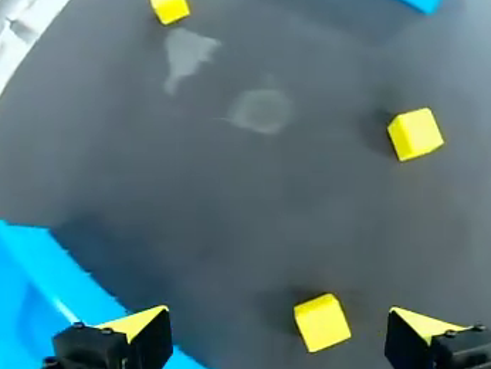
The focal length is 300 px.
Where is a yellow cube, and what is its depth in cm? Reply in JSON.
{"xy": [322, 324], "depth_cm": 19.1}
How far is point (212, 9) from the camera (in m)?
0.256
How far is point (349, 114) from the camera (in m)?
0.237
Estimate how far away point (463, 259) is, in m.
0.221
